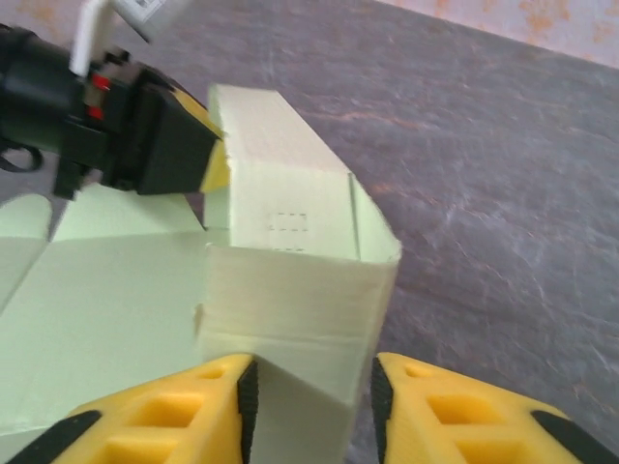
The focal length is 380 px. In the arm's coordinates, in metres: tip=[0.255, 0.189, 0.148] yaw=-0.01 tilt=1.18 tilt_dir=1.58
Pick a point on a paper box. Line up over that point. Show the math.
Paper box: pixel (284, 280)
Spot straight below the gripper: (314, 370)
Offset right in the image: about -0.005 m
Offset up in the image: about 0.012 m
Image right, in the arm's axes = (cos(yaw), sin(yaw)) = (cos(-0.01), sin(-0.01)) = (1.000, -0.010)
Image up, in the arm's axes = (-sin(yaw), cos(yaw)) = (0.010, 1.000)
Move = offset right * image right + offset up * image up = -0.005 * (1.000, -0.010) + 0.012 * (0.010, 1.000) = (-0.005, 0.012) m
Target = tip + move = (0.255, 0.189) + (-0.005, 0.012) = (0.250, 0.201) m
Length of the move = sqrt((-0.005)^2 + 0.012^2) = 0.013 m
Lined up before moving (within 0.02 m)? 0.013 < 0.02, so yes
